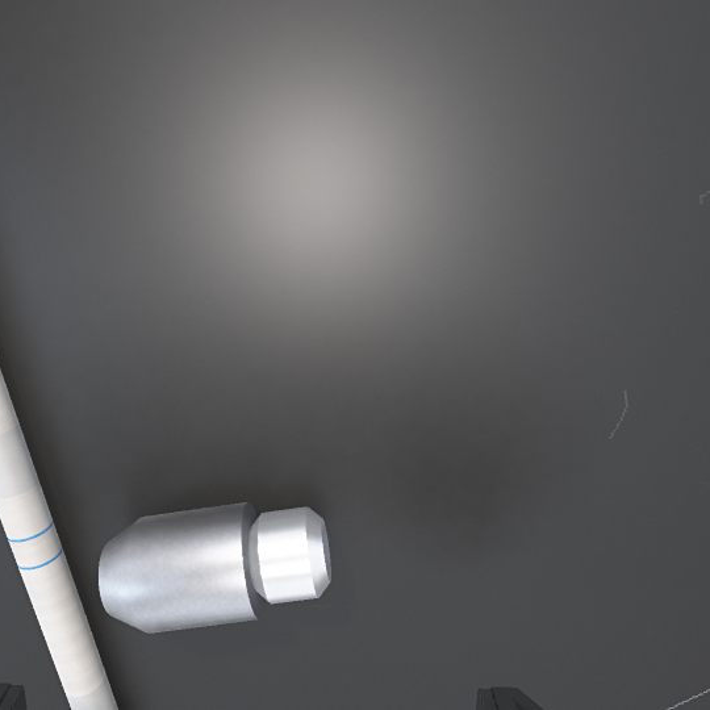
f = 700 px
**Question:** Still short of the spot at pixel (192,90) after the jaws advance 1.2 centimeters straight ahead?
**Answer:** Yes

**Question:** Determine which is closer to the fingertips between the plug at (212,566) and the spot at pixel (489,409).
**Answer:** The plug at (212,566), it's closer.

**Question:** Which direction along the image's vertical axis must the gripper shift to point at the spot at pixel (246,132)?
**Answer:** Up, in its own frame.

**Question:** What's the lateral misalignment of the spot at pixel (192,90) relative to the jaws? No need to be exact.
**Answer:** 1 centimeter to the left, more or less.

**Question:** I'm the arm. In my wrist camera, how far is the spot at pixel (192,90) above or below where I'm pointing? No need to be exact.
**Answer:** Shift 10 centimeters up to line up.

